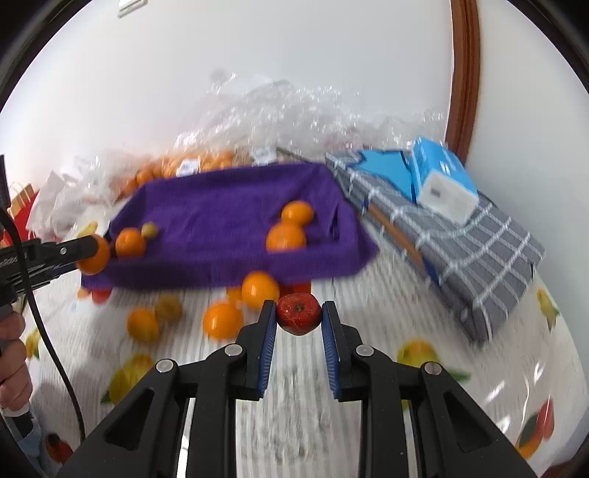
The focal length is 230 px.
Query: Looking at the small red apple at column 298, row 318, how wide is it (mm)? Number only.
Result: 22
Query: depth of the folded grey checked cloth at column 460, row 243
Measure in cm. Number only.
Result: 23.1
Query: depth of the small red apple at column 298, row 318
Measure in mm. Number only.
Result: 107
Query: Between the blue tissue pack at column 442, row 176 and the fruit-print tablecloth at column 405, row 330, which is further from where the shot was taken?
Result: blue tissue pack
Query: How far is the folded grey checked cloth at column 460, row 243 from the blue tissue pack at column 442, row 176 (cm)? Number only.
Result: 8.7
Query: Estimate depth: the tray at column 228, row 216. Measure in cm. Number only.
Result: 29.7
